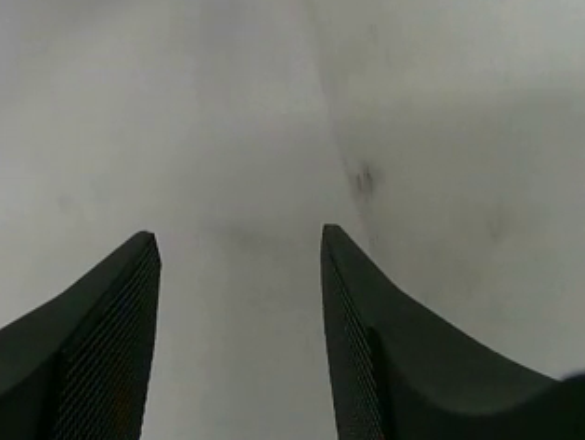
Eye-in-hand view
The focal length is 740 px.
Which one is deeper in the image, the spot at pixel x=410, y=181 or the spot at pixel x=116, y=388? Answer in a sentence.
Of the two, the spot at pixel x=116, y=388 and the spot at pixel x=410, y=181, the farther is the spot at pixel x=410, y=181.
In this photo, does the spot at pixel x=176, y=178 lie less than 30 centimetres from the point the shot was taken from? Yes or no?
yes
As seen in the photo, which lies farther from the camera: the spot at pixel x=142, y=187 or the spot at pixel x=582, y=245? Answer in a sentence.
Between the spot at pixel x=142, y=187 and the spot at pixel x=582, y=245, the more distant from the lens is the spot at pixel x=142, y=187.
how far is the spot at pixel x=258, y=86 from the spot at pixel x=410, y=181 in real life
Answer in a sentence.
The spot at pixel x=410, y=181 and the spot at pixel x=258, y=86 are 4.4 centimetres apart.
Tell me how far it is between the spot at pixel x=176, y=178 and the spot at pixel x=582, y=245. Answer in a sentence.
In the real scene, the spot at pixel x=176, y=178 and the spot at pixel x=582, y=245 are separated by 10.1 centimetres, point to point.
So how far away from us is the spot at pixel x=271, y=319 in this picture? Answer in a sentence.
The camera sees the spot at pixel x=271, y=319 at a depth of 19.6 centimetres.
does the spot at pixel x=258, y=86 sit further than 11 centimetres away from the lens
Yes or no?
yes
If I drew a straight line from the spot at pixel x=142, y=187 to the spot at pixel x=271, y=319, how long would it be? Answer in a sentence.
As the crow flies, the spot at pixel x=142, y=187 to the spot at pixel x=271, y=319 is 5.0 centimetres.
